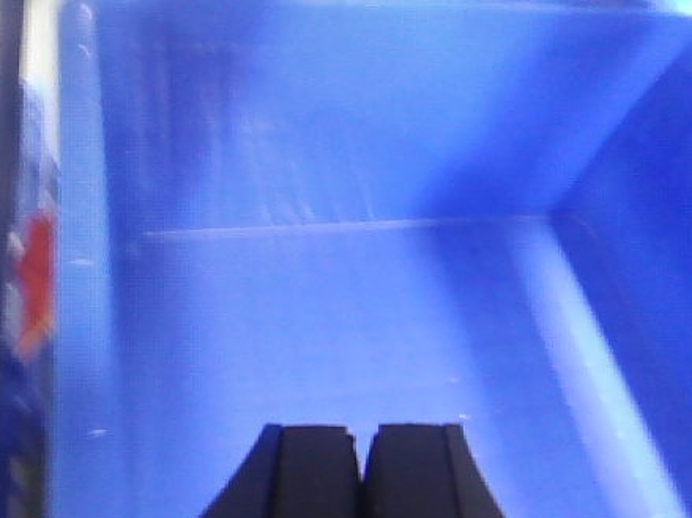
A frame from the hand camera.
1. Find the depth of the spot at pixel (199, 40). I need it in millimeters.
Approximately 380 mm
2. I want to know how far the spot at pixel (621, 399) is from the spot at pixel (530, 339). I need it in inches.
Approximately 2.4 in
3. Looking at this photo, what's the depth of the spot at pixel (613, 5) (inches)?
Approximately 16.8 in
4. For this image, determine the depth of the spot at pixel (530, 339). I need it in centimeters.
Approximately 46.8 cm
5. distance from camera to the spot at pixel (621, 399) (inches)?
Approximately 17.8 in
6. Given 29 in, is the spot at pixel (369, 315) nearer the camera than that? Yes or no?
Yes
